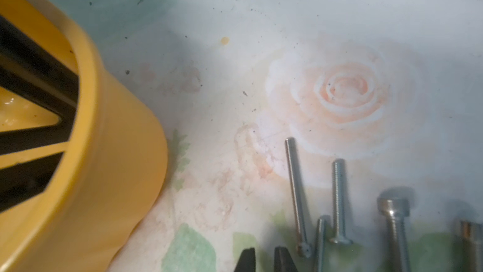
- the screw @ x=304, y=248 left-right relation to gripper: right
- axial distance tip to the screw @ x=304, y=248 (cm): 0.7
